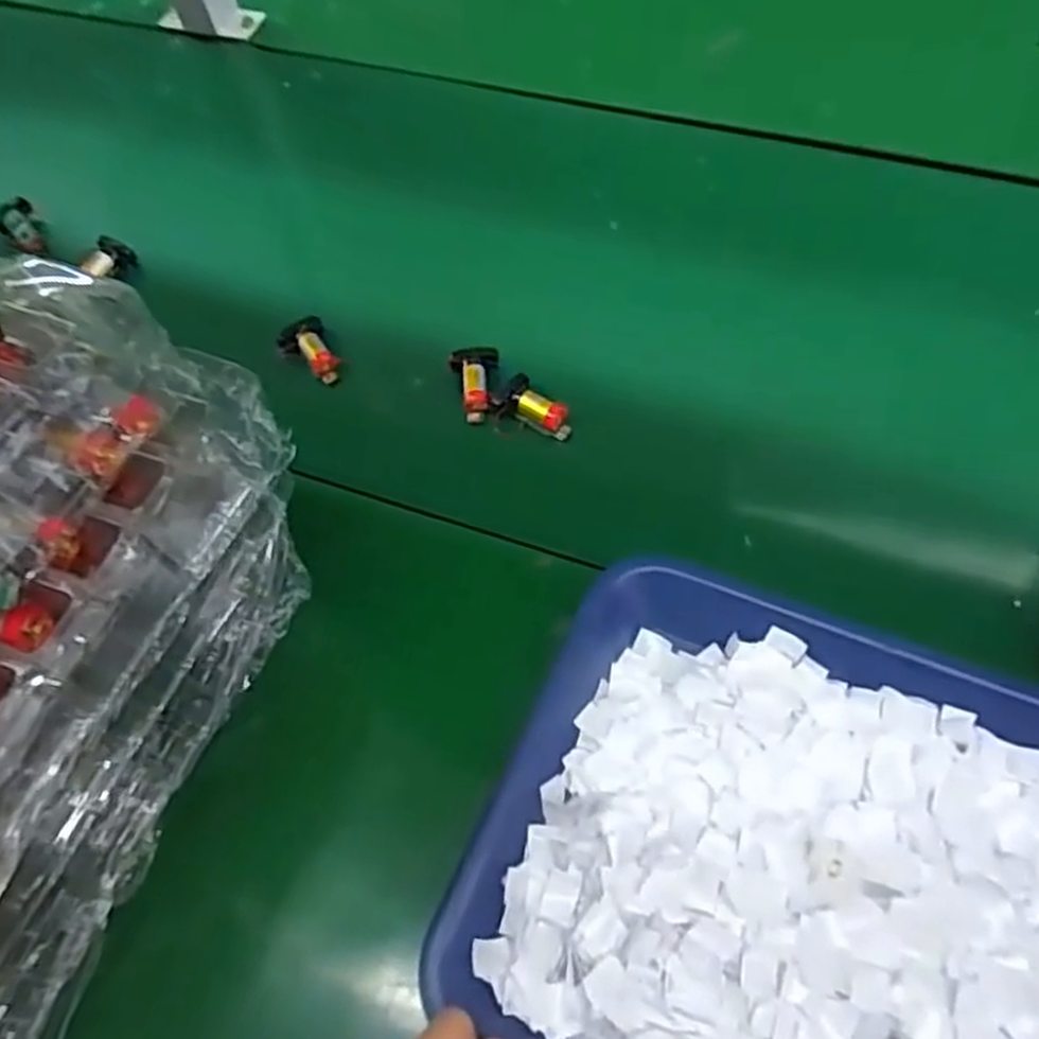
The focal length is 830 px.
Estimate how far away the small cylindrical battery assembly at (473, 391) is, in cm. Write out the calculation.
Edge pixels: (459, 349), (481, 424)
Physical span ≈ 5.2 cm
Apparent span = sqrt((481 - 459)^2 + (424 - 349)^2) = 78 px
Distance from the camera = focal length * physical span / apparent span = 830 * 5.2 / 78 = 55.3 cm
